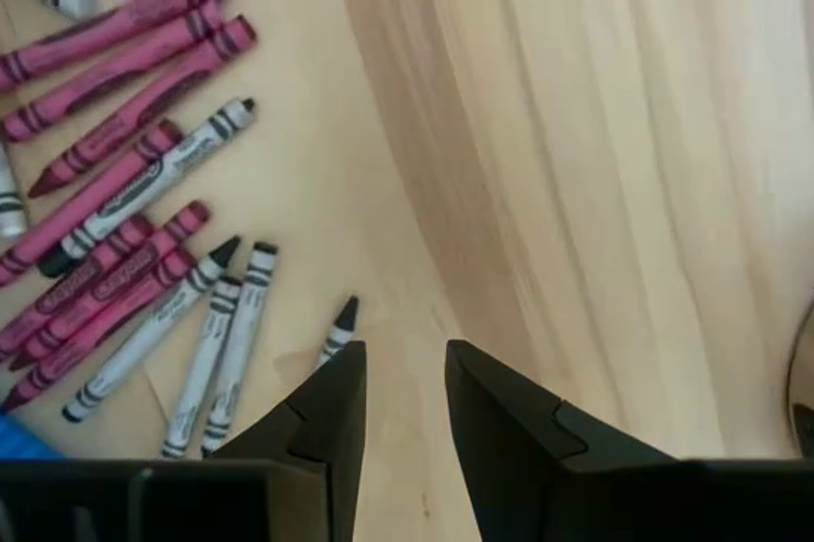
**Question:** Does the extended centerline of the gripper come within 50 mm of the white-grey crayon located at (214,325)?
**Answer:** no

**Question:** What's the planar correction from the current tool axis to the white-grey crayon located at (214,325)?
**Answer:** Shift 64 mm left and 21 mm down.

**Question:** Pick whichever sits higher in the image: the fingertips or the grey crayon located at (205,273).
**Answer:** The grey crayon located at (205,273) is higher in the image.

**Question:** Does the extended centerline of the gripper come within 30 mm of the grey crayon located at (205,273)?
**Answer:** no

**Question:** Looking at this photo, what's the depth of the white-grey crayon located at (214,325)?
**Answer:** It's 171 mm away.

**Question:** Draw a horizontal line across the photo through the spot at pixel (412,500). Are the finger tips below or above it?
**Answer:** The finger tips appear above the spot at pixel (412,500) in the photo.

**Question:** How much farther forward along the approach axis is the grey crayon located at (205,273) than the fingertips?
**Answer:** 60 mm.

